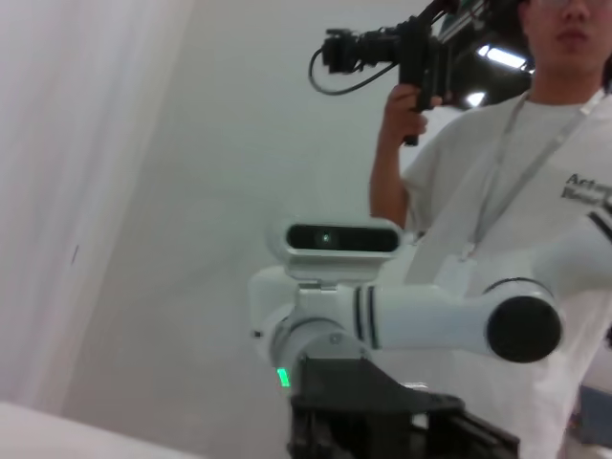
(1) Is the distance from the camera to pixel (28,244) smaller than the distance from the camera to pixel (226,345)? True or false?
Solution: true
(2) the camera and pixel (167,296) more than 8 feet apart? True or false?
Solution: false
(3) Give me the range from the camera to pixel (228,255). Give it in feet.
Solution: 5.8 feet
